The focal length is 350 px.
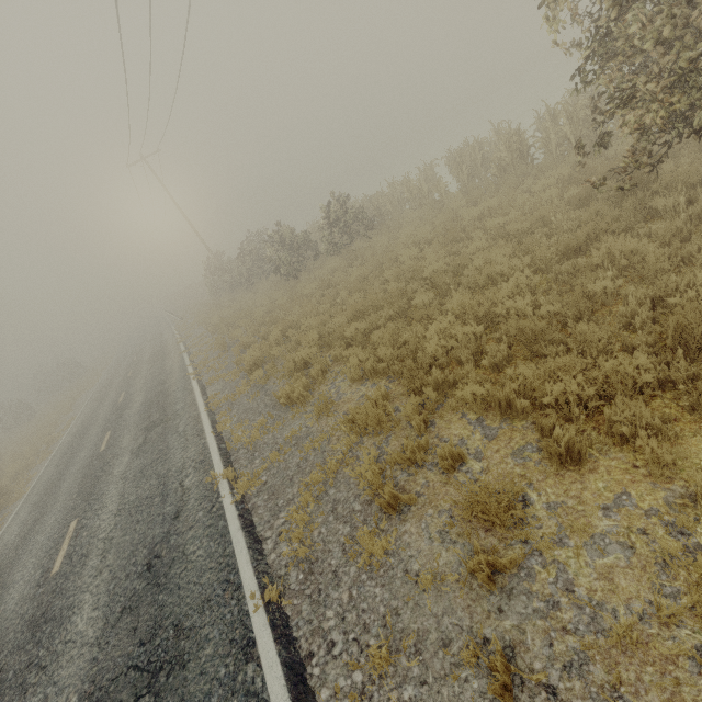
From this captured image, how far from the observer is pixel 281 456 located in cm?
647

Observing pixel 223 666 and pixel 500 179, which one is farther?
pixel 500 179

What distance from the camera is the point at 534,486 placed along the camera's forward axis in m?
3.61

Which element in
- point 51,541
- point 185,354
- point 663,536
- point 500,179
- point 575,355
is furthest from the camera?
point 185,354

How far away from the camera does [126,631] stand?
4668 mm

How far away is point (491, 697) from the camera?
256 centimetres

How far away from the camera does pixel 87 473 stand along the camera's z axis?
428 inches

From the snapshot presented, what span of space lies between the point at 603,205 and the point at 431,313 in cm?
387

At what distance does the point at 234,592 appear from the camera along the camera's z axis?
4.33m

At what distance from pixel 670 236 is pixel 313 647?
729 cm

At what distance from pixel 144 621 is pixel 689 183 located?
10.8 meters

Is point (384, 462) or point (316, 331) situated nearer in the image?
point (384, 462)

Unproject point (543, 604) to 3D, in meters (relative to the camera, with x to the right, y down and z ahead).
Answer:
(1.54, 2.04, 2.82)

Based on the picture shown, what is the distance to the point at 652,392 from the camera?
366 cm

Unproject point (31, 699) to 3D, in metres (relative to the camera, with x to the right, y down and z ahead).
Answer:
(-4.15, 4.52, 4.56)

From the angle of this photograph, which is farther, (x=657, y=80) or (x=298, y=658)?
(x=657, y=80)

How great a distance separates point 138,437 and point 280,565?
880cm

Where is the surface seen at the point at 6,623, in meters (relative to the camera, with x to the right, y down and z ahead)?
(-6.28, 4.96, 6.39)

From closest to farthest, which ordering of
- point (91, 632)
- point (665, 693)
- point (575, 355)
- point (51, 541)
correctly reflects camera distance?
point (665, 693), point (575, 355), point (91, 632), point (51, 541)

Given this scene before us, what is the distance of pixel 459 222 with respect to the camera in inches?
464
